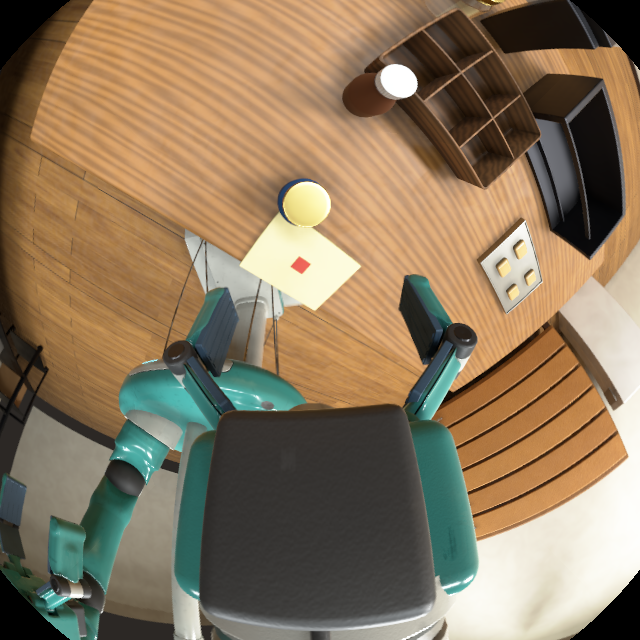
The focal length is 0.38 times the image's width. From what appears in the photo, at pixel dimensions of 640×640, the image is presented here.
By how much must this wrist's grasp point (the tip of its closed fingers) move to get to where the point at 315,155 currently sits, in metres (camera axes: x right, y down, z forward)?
(-0.004, -0.207, 0.140)

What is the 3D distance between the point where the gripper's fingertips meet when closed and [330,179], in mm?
246

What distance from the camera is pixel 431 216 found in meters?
0.344

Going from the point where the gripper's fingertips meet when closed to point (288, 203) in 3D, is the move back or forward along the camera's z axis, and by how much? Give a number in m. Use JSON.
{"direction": "forward", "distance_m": 0.097}

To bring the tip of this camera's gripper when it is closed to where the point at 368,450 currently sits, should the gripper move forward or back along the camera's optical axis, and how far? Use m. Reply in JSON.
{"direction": "back", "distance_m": 0.105}

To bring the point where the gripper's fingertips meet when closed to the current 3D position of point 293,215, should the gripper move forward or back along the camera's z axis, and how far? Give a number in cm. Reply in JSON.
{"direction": "forward", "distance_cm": 10.5}

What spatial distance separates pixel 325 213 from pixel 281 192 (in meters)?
0.060

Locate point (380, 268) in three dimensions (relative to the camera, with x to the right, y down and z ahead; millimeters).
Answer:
(104, -89, 407)

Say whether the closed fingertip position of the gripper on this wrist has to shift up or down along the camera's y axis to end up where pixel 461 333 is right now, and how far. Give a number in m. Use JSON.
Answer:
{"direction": "down", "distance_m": 0.019}

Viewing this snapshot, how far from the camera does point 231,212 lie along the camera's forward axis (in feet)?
1.044

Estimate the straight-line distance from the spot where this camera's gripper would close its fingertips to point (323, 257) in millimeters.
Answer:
255

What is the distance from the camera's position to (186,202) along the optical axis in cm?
29.5

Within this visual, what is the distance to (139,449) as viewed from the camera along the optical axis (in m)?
0.395

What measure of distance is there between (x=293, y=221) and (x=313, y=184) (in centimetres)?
4.5

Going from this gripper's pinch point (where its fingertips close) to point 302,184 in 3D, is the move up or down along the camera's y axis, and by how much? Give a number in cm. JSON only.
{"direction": "up", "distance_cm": 12.6}

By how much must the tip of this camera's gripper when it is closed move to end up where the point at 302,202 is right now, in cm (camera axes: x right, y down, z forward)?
(-1.6, -10.9, 9.9)

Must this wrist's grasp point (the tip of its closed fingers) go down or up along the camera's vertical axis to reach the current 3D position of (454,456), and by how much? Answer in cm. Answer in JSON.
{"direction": "down", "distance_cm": 4.6}

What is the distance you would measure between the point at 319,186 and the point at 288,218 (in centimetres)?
4.7

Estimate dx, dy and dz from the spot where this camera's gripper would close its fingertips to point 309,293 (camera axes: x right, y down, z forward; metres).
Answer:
(-0.016, -0.033, 0.285)

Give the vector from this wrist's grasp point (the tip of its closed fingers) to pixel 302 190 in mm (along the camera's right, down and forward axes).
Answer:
(-16, -120, 92)
